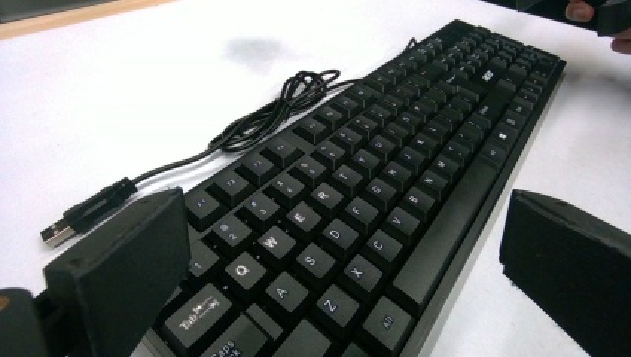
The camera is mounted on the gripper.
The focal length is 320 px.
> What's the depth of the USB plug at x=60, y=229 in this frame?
6.2 in.
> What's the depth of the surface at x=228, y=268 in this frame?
5.4 in.
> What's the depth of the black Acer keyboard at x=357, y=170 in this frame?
7.4 in.
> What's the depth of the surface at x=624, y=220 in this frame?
8.1 in.
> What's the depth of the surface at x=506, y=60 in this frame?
12.6 in.
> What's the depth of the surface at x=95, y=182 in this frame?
7.3 in.
